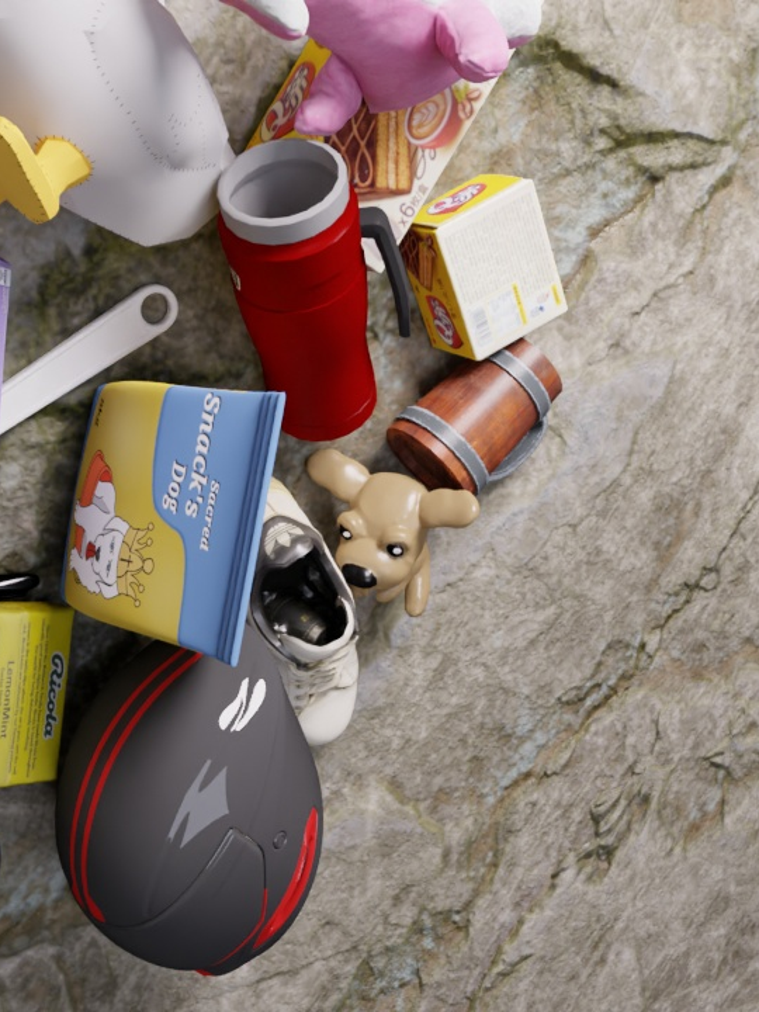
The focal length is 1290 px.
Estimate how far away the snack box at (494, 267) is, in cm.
92.0
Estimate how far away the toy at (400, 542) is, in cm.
95.1
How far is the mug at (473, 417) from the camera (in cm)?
96.2
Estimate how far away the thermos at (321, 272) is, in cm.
82.1
